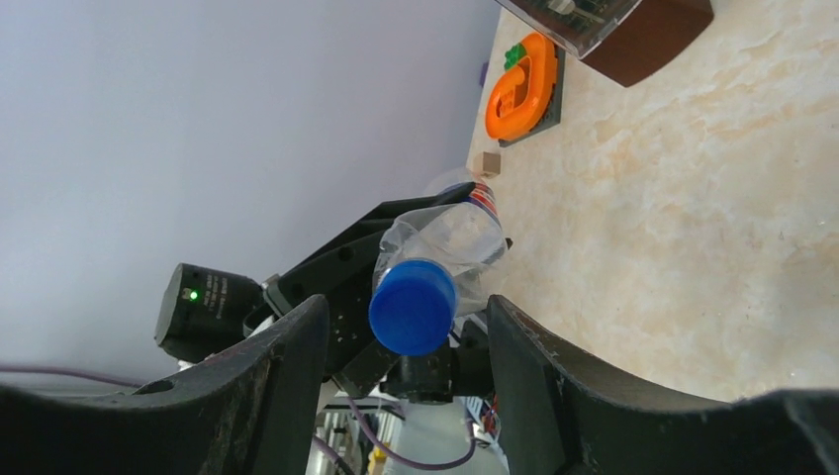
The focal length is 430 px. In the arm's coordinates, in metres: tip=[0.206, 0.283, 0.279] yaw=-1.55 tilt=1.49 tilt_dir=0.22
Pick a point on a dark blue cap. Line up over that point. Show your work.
Dark blue cap: at (413, 308)
Going straight down, the gripper lands at: (408, 299)
Error right in the image ≈ -0.001 m
Error up in the image ≈ -0.003 m
Image right, in the arm's axes = (cos(yaw), sin(yaw)) = (cos(-1.55), sin(-1.55)) = (0.021, -1.000)
Image up, in the arm's axes = (-sin(yaw), cos(yaw)) = (1.000, 0.021)
Move = error right × image right + error up × image up = -0.001 × (0.021, -1.000) + (-0.003) × (1.000, 0.021) = (-0.003, 0.001) m
Target = tip + move = (0.206, 0.283) + (-0.003, 0.001) = (0.203, 0.284) m
Length of the move = √((-0.003)² + 0.001²) = 0.003 m
Lined up before moving (within 0.02 m)? 0.003 < 0.02, so yes
